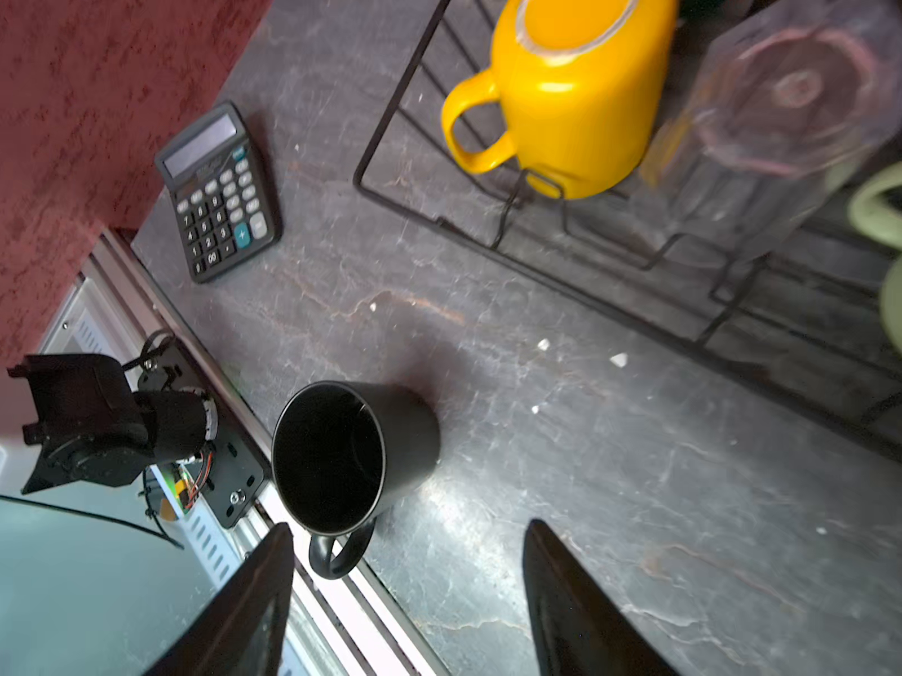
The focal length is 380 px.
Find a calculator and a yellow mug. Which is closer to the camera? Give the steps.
Calculator: pixel (212, 167), depth ≈ 40.0 cm
Yellow mug: pixel (573, 78), depth ≈ 16.8 cm
Compare the depths: 16.8 < 40.0
Closer to the camera: yellow mug
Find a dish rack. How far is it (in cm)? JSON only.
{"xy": [776, 320], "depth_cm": 22.3}
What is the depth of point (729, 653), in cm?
21.3
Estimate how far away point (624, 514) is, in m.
0.241
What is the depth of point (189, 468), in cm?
37.8
